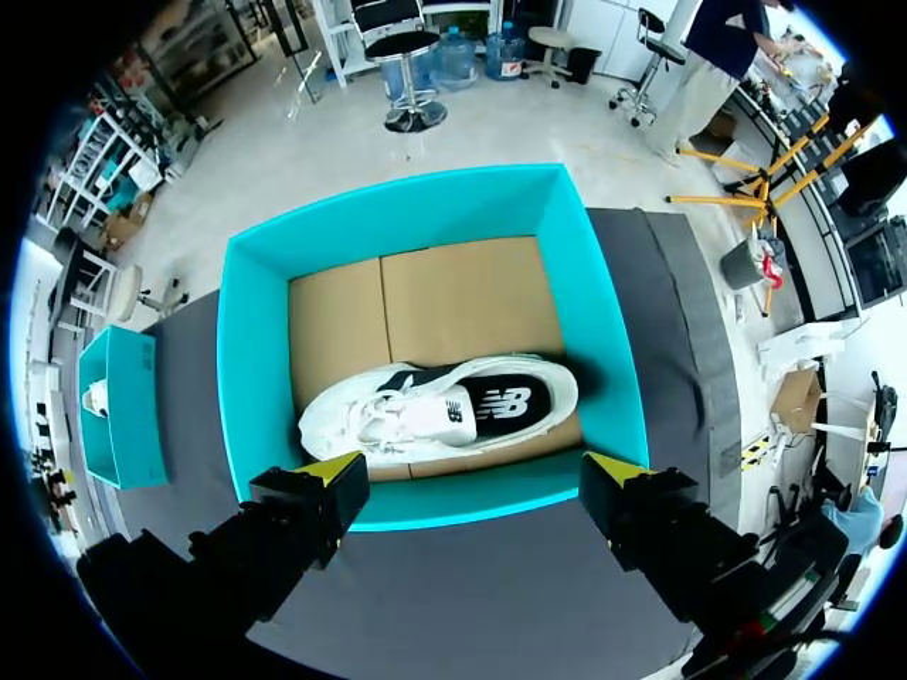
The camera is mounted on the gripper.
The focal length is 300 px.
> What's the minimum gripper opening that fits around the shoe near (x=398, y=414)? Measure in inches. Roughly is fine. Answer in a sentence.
The width of the shoe near (x=398, y=414) is 3 in.
